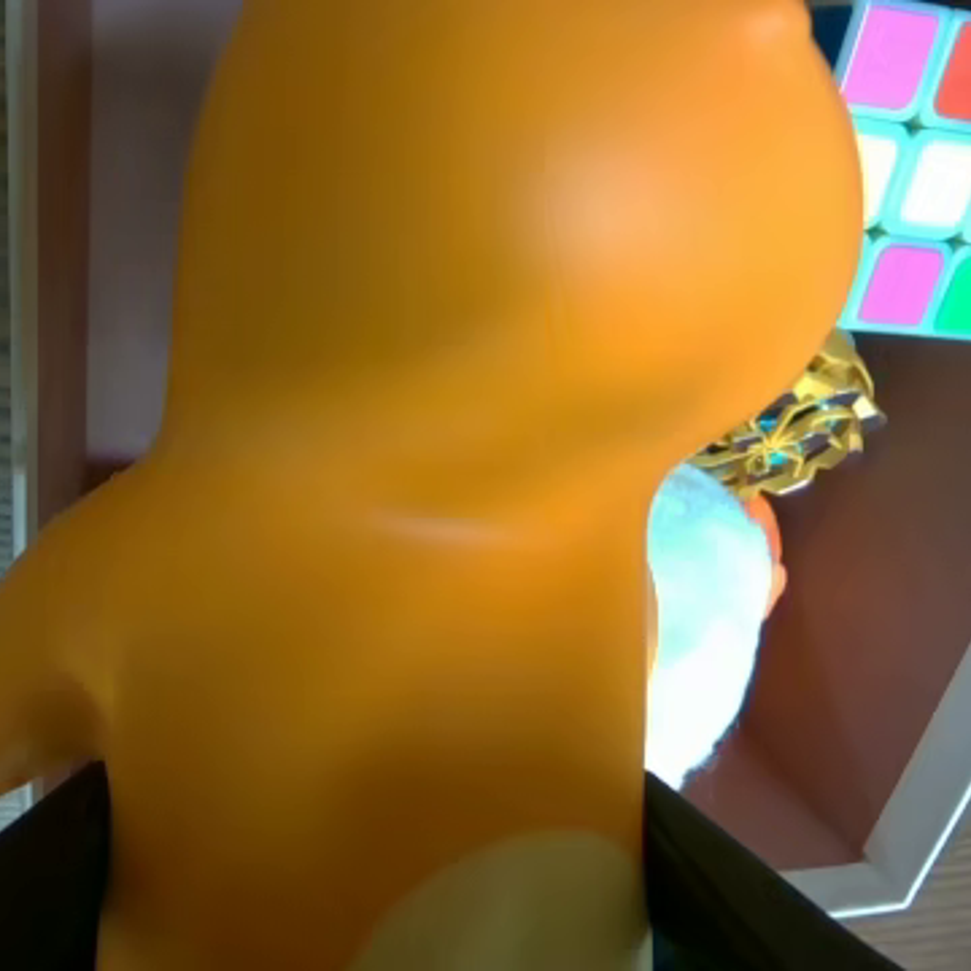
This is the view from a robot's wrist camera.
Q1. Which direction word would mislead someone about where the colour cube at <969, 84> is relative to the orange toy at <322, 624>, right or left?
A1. Left.

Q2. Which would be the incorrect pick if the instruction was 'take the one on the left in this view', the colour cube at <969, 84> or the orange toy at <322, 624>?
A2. The colour cube.

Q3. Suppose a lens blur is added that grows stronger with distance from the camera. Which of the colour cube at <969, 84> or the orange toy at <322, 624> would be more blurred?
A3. The colour cube.

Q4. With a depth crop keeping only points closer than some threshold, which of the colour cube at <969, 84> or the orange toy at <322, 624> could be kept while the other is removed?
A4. The orange toy.

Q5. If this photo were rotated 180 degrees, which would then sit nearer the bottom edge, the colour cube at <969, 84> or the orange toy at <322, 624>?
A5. The colour cube.

